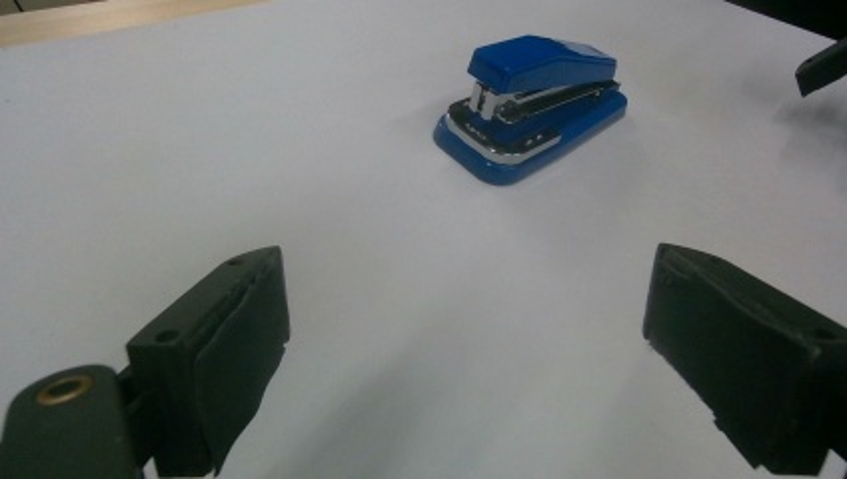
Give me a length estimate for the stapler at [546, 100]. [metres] It measures roughly 0.104 m.
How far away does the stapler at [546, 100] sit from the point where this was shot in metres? 0.237 m.
